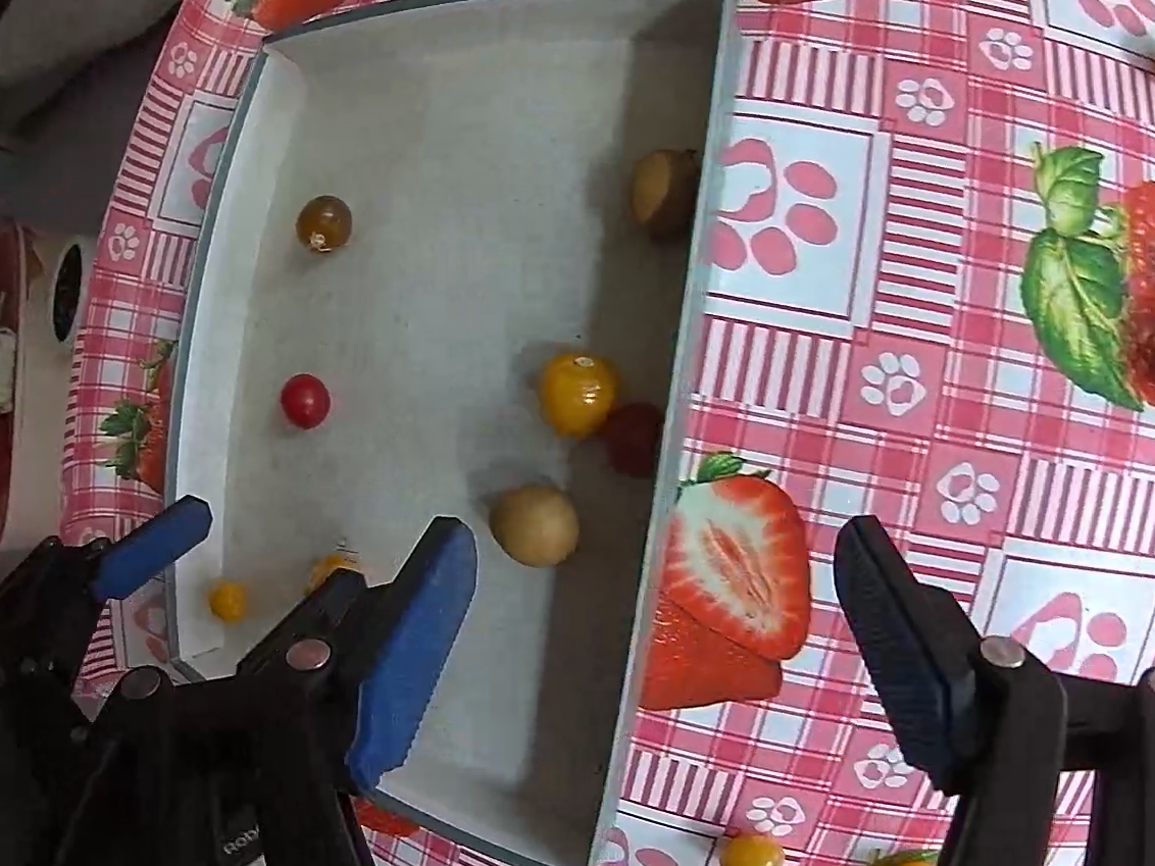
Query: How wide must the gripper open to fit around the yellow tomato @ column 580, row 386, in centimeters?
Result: My estimate is 2.1 cm.
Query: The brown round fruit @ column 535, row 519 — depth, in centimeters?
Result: That's 17.3 cm.
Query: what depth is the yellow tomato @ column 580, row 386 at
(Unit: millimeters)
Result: I'd estimate 175 mm.
